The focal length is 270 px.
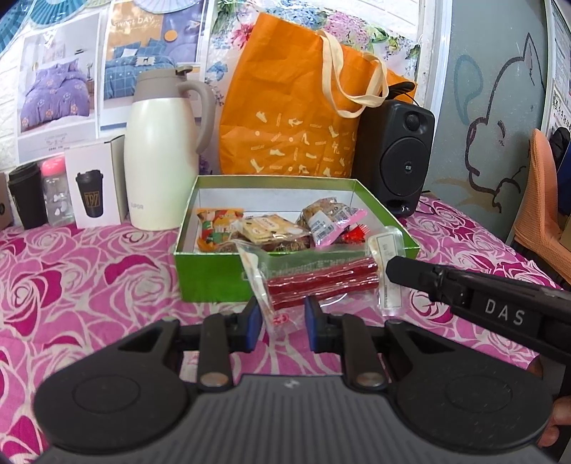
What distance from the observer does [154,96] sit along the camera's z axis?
11.94 inches

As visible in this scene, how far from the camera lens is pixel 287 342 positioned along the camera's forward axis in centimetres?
23.1

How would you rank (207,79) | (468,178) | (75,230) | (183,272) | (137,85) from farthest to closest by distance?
(468,178), (207,79), (75,230), (137,85), (183,272)

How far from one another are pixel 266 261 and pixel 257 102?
0.31m

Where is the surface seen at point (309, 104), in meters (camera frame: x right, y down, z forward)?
(0.025, -0.226, 0.413)

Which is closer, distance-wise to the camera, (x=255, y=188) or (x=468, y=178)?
(x=255, y=188)

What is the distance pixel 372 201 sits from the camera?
0.39m

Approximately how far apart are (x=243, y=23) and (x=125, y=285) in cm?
45.0

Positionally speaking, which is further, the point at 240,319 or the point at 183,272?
the point at 183,272

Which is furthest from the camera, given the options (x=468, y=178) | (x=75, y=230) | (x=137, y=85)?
(x=468, y=178)

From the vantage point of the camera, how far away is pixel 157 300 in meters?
0.25

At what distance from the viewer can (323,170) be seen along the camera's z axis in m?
0.49

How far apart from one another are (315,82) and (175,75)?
228mm

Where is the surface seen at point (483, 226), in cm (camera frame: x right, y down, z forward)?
(76.6, -4.5, 88.0)

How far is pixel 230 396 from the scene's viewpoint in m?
0.05

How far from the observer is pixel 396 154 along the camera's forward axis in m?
0.42

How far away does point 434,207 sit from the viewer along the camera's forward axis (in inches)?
23.14

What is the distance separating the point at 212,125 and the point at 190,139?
0.05 meters

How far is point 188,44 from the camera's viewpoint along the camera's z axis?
1.122 ft

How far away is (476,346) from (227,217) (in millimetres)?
362

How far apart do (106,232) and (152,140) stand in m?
0.16

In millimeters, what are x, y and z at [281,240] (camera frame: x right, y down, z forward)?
(-14, 3, 277)
